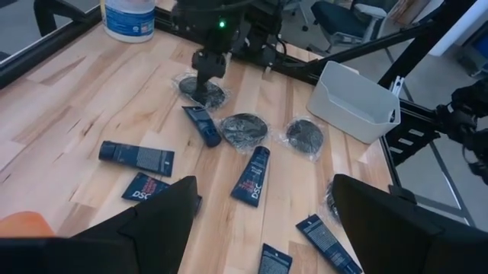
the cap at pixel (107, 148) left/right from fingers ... Left by 20.5 cm
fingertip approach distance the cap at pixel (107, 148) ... 22.3 cm
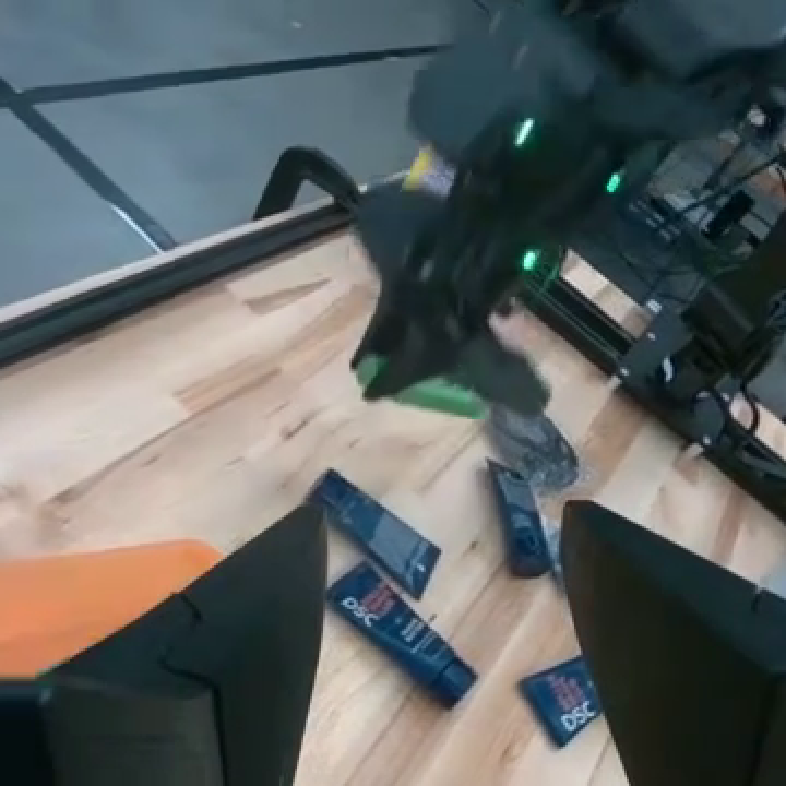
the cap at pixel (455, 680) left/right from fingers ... Right by 2.8 cm
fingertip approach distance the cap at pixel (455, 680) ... 24.0 cm
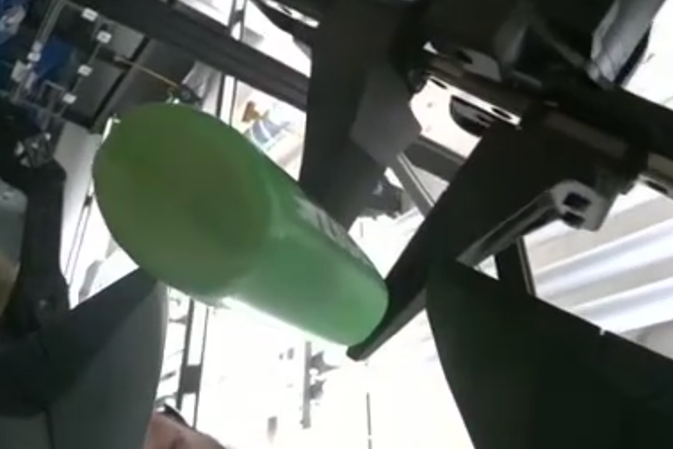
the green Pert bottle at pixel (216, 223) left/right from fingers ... Left by 1.5 cm
